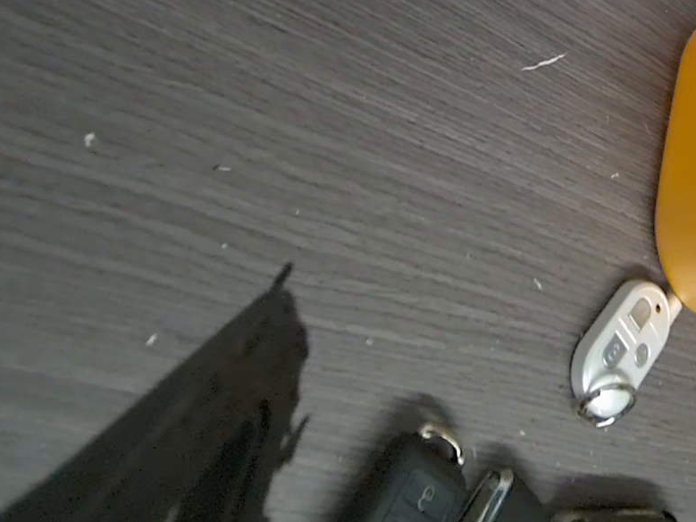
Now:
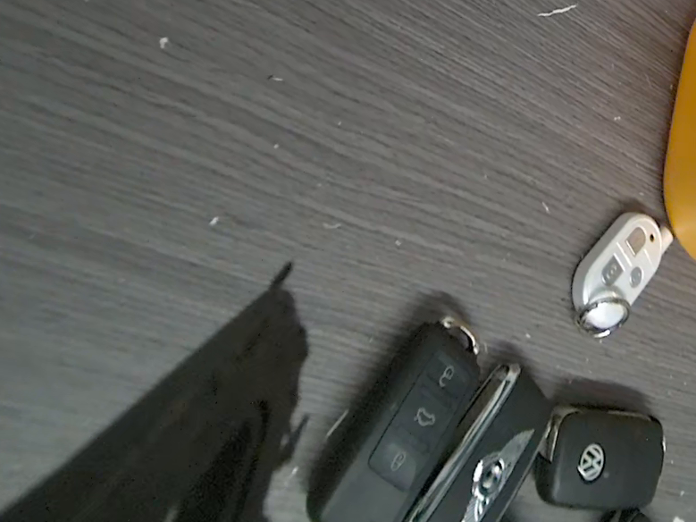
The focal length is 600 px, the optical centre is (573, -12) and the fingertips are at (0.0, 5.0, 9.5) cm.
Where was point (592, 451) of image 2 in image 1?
out of view
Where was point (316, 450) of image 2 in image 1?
out of view
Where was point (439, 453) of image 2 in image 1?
out of view
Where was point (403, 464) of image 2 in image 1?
out of view
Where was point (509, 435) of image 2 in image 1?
out of view
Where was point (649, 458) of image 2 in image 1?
out of view
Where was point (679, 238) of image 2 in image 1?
[686, 302]
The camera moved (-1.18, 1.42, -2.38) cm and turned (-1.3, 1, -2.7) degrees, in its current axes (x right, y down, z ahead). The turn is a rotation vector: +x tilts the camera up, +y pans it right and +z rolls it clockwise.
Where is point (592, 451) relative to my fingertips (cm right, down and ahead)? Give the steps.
In image 1: out of view, so can't triangulate
Estimated depth: about 25.3 cm
Right of the camera: about 0.8 cm
Down from the camera: about 18.3 cm
Offset = (right, down, depth) - fingertips = (0.8, 18.3, 25.3) - (0.0, 5.0, 9.5) = (0.8, 13.3, 15.8) cm
Is that point where the fingertips would close? no
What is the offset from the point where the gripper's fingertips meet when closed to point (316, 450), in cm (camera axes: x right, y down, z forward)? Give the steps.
In image 1: out of view, so can't triangulate
Estimated depth: about 20.8 cm
Right of the camera: about -9.0 cm
Down from the camera: about 15.0 cm
Offset = (right, down, depth) - fingertips = (-9.0, 15.0, 20.8) - (0.0, 5.0, 9.5) = (-9.0, 10.0, 11.3) cm
Is that point where the fingertips would close? no
